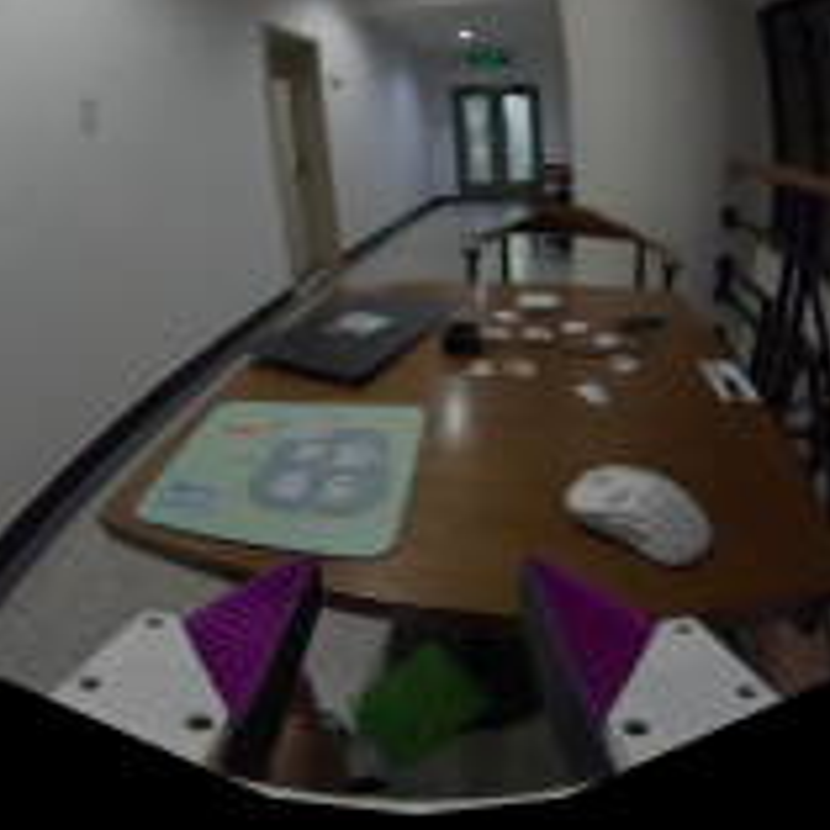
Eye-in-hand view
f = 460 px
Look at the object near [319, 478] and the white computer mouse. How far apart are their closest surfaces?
5.2 inches.
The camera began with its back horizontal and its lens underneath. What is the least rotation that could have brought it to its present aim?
57 deg.
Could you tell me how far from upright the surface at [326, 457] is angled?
89 deg.
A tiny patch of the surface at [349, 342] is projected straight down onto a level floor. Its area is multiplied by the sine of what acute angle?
88 deg.
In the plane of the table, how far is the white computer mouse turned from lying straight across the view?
43 deg.
